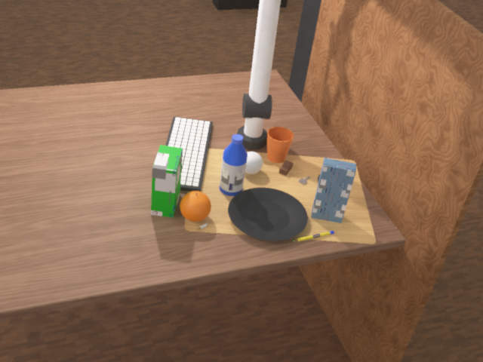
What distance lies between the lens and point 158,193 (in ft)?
5.503

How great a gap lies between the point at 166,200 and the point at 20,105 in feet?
2.296

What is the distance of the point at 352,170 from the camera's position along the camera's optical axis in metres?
1.673

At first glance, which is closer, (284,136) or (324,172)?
(324,172)

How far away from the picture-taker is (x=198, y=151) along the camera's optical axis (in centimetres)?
194.9

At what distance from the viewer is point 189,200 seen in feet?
5.508

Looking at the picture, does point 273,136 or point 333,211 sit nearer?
point 333,211

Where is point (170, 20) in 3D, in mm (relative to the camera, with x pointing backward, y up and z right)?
(-4680, 1174, -522)

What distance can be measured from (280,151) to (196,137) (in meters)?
0.270

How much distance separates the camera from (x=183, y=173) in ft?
6.083

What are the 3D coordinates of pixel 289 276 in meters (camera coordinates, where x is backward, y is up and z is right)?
(-2.797, -0.418, 0.210)

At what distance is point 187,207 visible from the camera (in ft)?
5.500

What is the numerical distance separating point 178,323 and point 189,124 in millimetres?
887

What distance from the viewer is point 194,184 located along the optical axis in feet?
5.968

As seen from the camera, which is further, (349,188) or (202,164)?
(202,164)

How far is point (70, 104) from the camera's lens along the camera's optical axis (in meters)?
2.103

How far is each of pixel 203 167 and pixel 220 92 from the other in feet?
1.551
